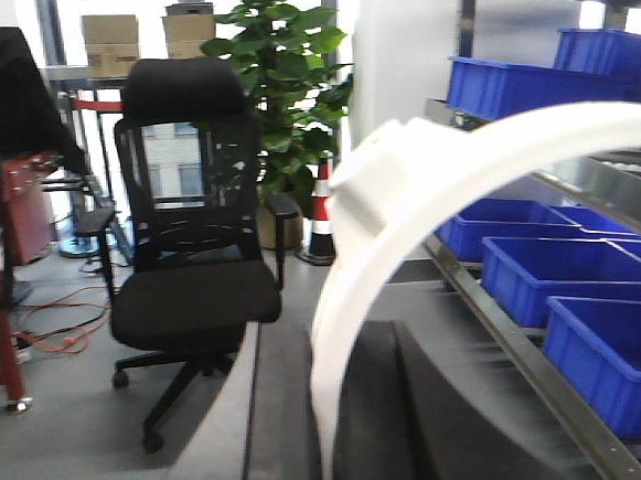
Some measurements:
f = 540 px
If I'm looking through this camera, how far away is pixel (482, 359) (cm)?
197.8 centimetres
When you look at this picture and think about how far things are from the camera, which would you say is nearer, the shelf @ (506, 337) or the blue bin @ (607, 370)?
the blue bin
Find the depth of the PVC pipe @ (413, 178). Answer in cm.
8.6 centimetres
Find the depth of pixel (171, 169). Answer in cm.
185.5 centimetres
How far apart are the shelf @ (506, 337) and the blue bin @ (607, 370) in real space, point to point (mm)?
394 millimetres
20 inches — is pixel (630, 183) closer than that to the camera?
no
